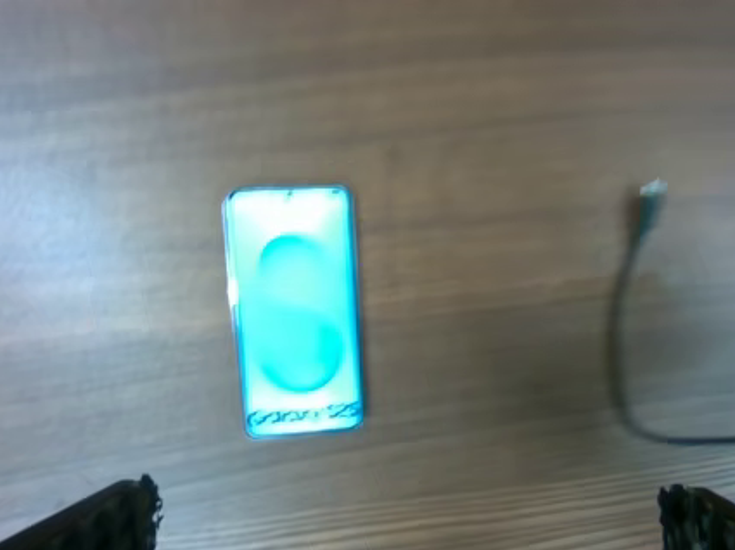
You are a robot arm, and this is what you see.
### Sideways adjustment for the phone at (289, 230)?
Roughly 7.4 cm left.

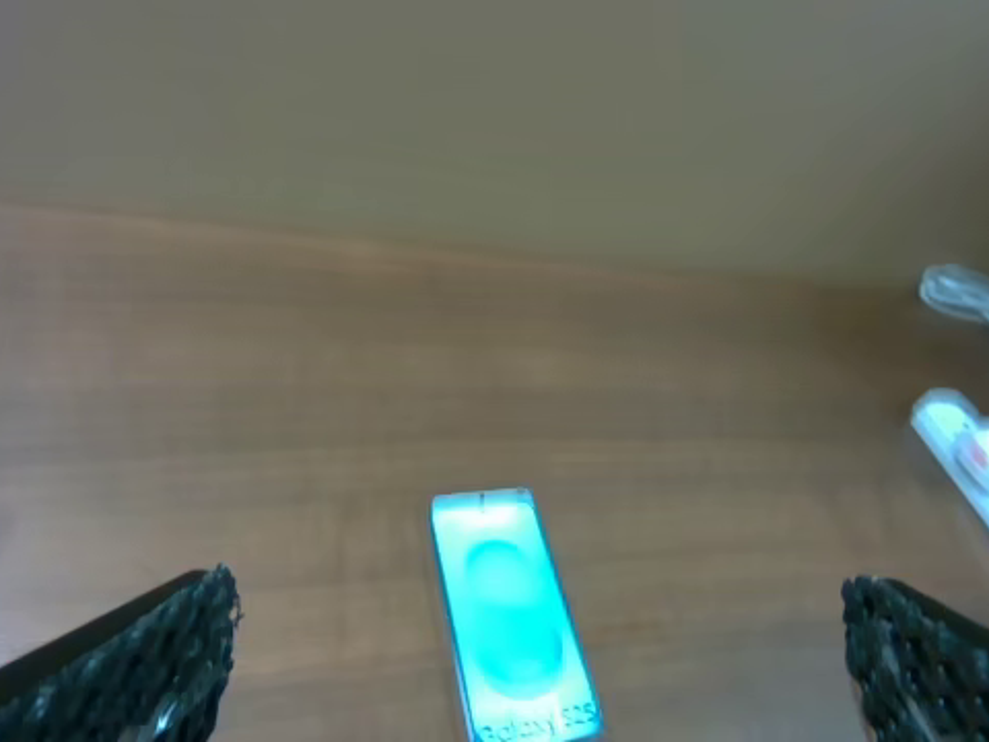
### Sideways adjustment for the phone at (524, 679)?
Roughly 1.4 cm left.

